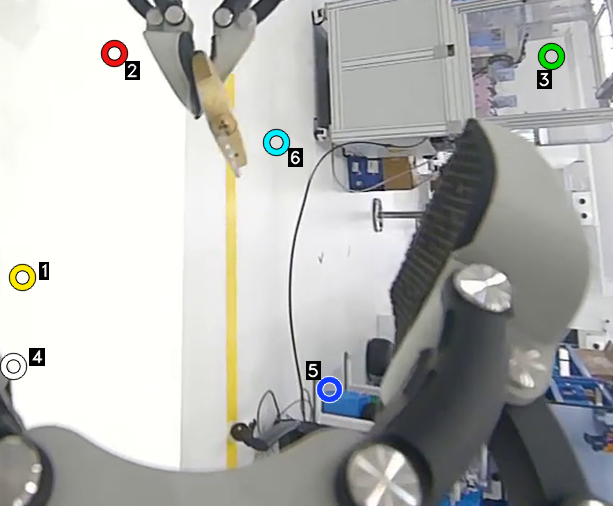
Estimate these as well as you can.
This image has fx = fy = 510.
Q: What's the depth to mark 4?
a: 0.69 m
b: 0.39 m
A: b
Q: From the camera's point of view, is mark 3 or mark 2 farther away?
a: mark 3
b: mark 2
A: a
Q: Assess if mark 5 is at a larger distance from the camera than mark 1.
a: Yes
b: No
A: a
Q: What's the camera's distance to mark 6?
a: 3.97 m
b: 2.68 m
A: b
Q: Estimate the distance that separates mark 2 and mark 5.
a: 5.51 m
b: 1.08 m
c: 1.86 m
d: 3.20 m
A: d
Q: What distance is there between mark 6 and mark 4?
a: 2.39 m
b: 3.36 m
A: a
